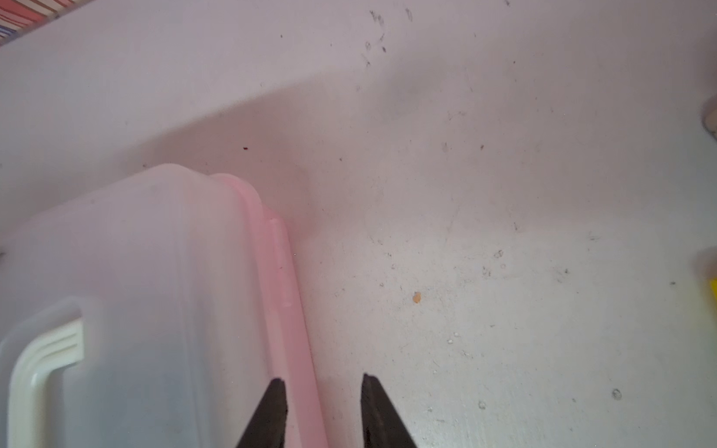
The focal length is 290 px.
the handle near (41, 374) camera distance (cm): 11.1
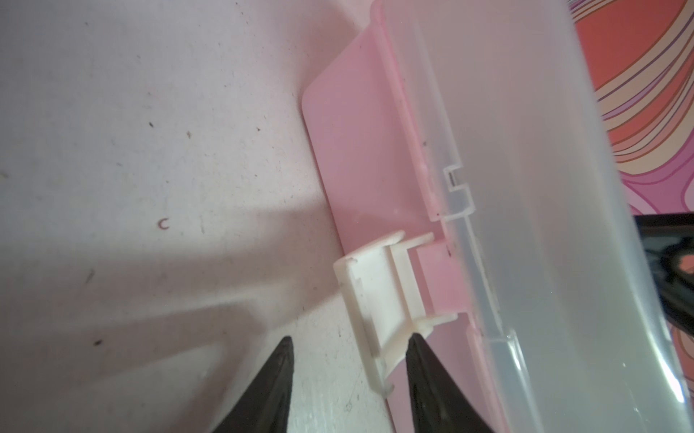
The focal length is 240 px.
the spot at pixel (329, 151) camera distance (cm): 15.0
